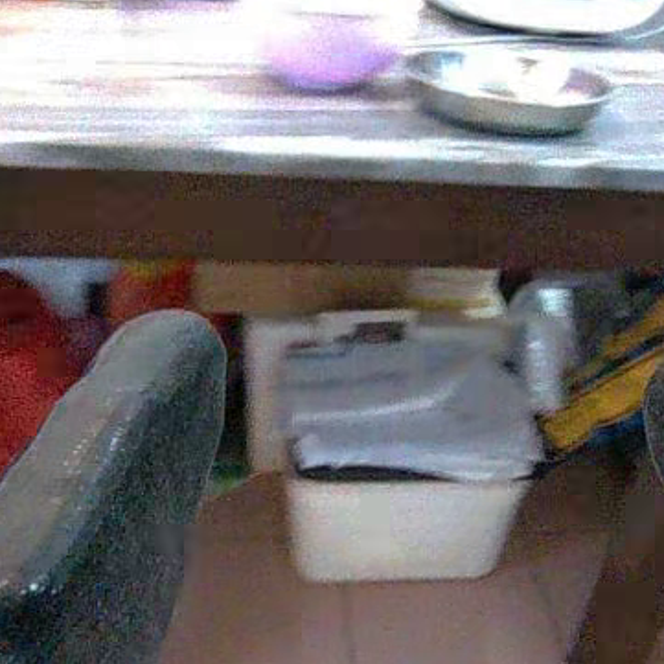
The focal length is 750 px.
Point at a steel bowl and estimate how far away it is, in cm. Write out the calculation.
Pixel: (510, 78)
Edges: (411, 82), (607, 98)
Size in pixels = √((607 - 411)² + (98 - 82)²) = 197 px
Actual size ≈ 14.6 cm
Depth = focal length · actual size / size in pixels = 750 · 14.6 / 197 = 55.6 cm
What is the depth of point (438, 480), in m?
0.93
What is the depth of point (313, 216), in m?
0.49
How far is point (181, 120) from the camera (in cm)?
47.5
